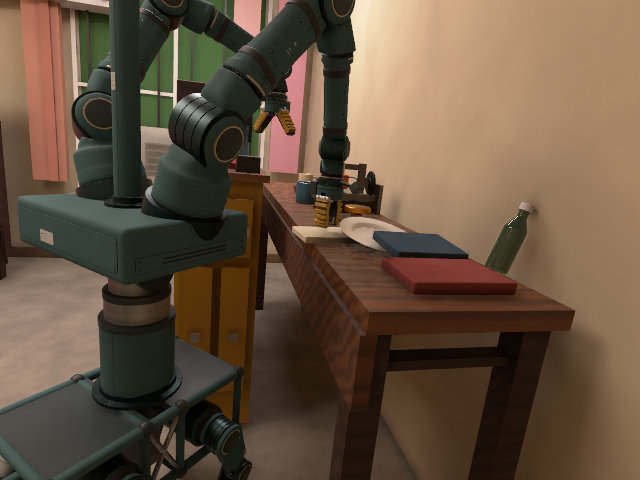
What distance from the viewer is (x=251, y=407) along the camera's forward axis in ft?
5.42

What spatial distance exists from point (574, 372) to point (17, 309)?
9.016ft

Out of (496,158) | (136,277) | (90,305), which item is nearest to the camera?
(136,277)

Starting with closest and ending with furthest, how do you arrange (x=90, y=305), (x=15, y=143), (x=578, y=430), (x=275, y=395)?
(x=578, y=430), (x=275, y=395), (x=90, y=305), (x=15, y=143)

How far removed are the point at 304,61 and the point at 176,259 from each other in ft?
9.50

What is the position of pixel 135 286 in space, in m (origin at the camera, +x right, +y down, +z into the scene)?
(-0.391, 0.098, 0.828)

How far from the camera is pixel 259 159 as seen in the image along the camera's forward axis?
132.6 centimetres

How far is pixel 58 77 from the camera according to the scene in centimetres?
284.3

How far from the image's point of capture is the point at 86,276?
2.90 m

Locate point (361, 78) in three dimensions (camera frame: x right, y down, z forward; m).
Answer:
(0.224, -0.870, 2.107)

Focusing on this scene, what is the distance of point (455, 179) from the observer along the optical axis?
121.8 centimetres

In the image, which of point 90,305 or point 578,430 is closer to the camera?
point 578,430

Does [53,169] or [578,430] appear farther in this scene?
[53,169]

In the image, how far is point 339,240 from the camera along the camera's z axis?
3.395ft

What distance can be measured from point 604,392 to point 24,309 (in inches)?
109.08

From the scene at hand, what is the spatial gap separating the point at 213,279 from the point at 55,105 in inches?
97.03

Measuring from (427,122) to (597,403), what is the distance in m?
0.99

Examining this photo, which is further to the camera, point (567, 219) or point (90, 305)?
point (90, 305)

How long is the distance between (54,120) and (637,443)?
3.56 m

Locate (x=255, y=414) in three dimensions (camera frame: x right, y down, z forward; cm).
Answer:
(-26.6, 72.0, 161.3)

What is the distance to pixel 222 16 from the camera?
107.0 centimetres

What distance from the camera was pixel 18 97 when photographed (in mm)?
2926

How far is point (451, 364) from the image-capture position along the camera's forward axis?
0.74m
